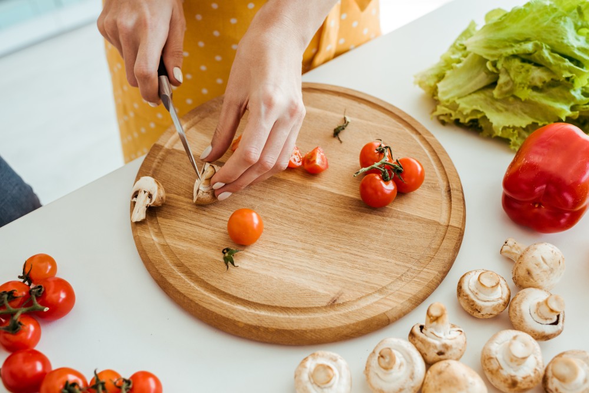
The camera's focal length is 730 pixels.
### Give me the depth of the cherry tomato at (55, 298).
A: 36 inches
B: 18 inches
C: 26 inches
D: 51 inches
C

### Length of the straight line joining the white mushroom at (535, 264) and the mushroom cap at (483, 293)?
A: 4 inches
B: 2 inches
B

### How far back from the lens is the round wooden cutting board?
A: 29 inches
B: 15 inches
A

